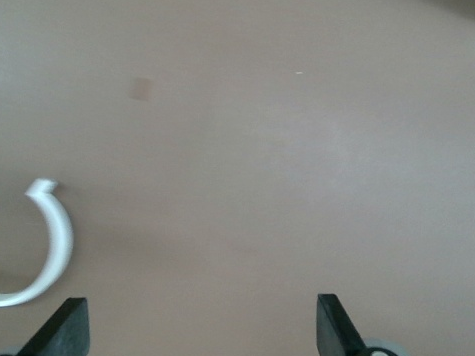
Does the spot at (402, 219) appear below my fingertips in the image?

No.

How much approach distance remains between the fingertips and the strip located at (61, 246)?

32.5 centimeters.

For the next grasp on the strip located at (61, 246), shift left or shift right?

Left.

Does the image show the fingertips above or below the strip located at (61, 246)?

Below.

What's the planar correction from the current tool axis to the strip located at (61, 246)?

Left 20.5 centimeters / down 8.0 centimeters.

